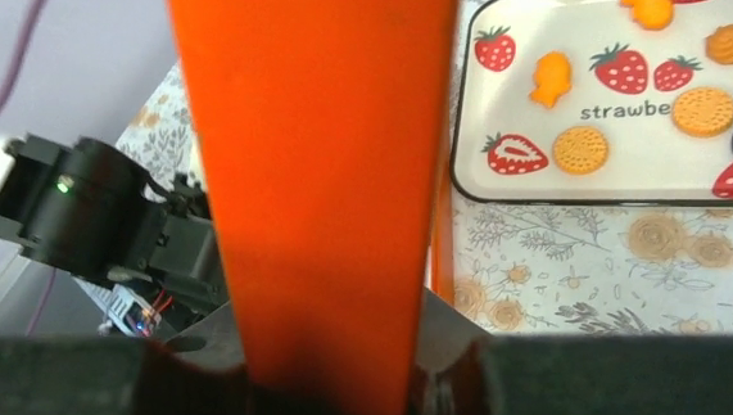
Tell me the distance from the viewpoint to the point at (317, 217). (in cm)
=> Somewhere near 7.1 centimeters.
Figure out whether the point at (105, 162) or the point at (134, 44) is nearer the camera.
=> The point at (105, 162), I think.
I need to know which of the point at (628, 325) and the point at (54, 157) is farther from the camera.
=> The point at (628, 325), by depth.
So how far away from us is the point at (1, 405) in this picture? (in cm)
=> Around 3.7 centimeters.
Please estimate how far the point at (1, 405) lies from the point at (54, 157). (in cm)
=> Roughly 34.7 centimeters.
From where this photo was taken, how far away is the point at (25, 3)? (in cm)
=> Close to 71.0 centimeters.
